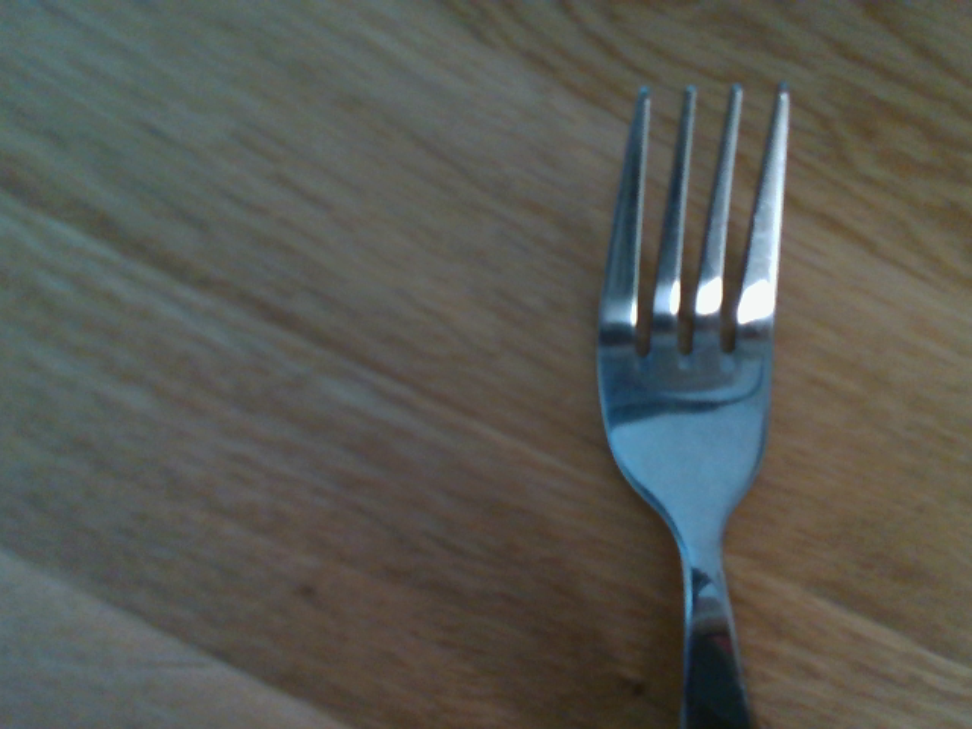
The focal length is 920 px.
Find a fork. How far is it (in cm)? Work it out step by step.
Pixel: (687, 433)
Opposite edges: (600, 399), (768, 409)
Size in pixels = sqrt((768 - 600)^2 + (409 - 399)^2) = 168 px
True size: about 2.5 cm
Distance = focal length * true size / size in pixels = 920 * 2.5 / 168 = 13.7 cm
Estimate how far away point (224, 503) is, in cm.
14.1
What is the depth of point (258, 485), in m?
0.141
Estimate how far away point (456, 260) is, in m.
0.143
